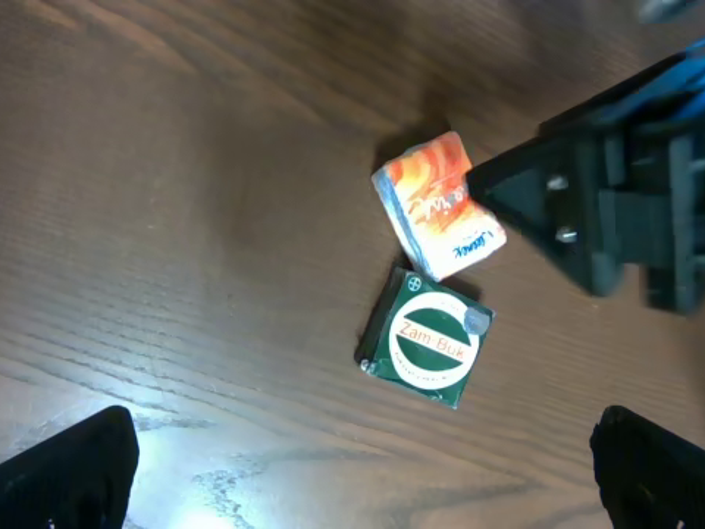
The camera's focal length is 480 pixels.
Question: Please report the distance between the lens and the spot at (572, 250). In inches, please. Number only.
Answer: 6.9

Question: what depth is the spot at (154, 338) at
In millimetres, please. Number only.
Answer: 253

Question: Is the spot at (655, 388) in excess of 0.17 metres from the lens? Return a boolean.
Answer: true

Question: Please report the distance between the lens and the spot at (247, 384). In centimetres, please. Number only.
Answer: 26.6

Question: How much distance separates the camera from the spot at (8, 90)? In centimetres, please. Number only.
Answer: 23.4

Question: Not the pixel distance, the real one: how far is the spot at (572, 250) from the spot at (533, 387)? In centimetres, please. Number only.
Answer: 17.3

